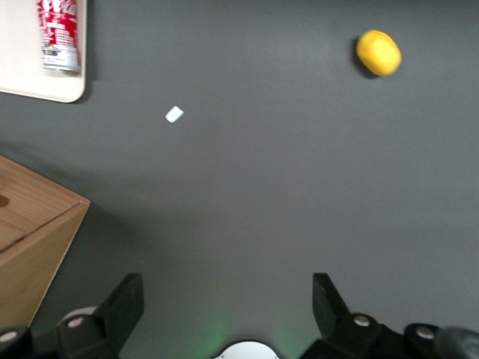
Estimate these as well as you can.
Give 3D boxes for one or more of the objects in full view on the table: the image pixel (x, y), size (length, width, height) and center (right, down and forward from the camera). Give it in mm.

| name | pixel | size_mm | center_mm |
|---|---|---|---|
| yellow lemon | [375, 48] | [81, 55, 40] | [237, -218, 496] |

